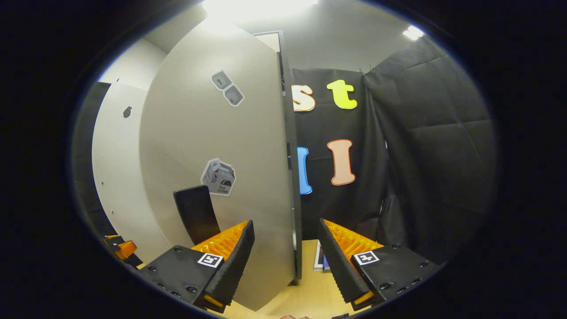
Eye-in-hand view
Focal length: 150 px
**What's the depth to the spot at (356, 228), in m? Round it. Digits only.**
0.79

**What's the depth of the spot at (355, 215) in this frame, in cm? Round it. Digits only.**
79

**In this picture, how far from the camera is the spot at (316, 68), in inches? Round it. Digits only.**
32

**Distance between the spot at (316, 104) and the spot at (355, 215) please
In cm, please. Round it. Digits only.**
85

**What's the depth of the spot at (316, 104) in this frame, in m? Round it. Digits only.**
0.79

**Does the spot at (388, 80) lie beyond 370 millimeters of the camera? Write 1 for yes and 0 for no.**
1

